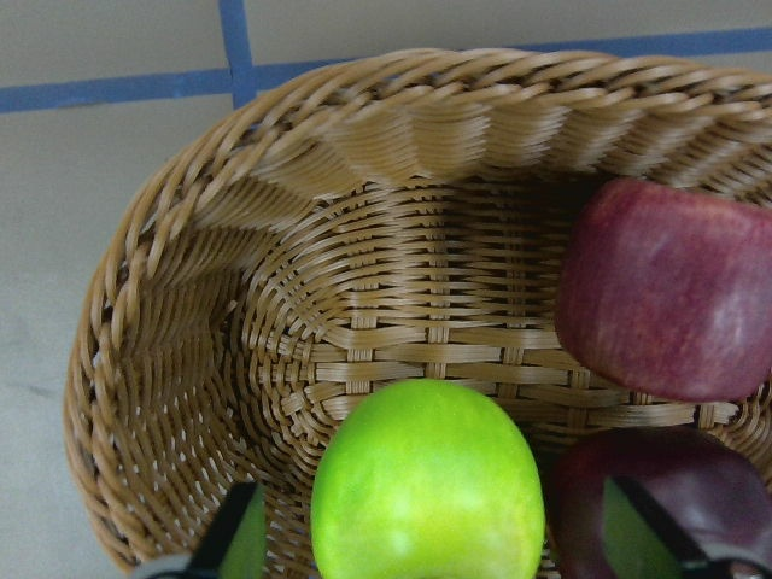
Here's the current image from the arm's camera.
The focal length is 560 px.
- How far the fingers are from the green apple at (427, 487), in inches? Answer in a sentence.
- From the fingertips, the distance to the green apple at (427, 487) comes to 0.5 in.
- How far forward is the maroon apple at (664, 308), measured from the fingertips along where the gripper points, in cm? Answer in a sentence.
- The approach-axis offset between the TCP and the maroon apple at (664, 308) is 2.3 cm.
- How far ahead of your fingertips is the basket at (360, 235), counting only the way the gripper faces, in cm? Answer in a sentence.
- Along the tool axis, the basket at (360, 235) sits beyond the tool tip by 7.6 cm.
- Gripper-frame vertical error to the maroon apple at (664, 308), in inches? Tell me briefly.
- The gripper should go 2.0 in up.
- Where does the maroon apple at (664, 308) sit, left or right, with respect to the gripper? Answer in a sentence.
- Horizontally, the maroon apple at (664, 308) is offset from the gripper to the right.
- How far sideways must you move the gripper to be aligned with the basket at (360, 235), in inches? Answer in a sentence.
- Seen from the wrist camera, the basket at (360, 235) is offset from the fingertips by 0.9 in to the left.
